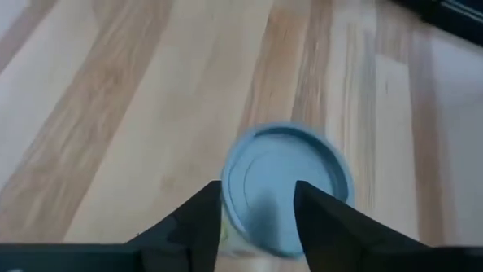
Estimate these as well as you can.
Which way should you move, and how far in each direction, so you point directly at the can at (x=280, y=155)? (Unit: inches) Just the number. Count right and up as positive.
(0.4, 0.3)
Would the gripper still be short of the can after advancing 0.4 inches in the direction it points? Reply YES or NO.
YES
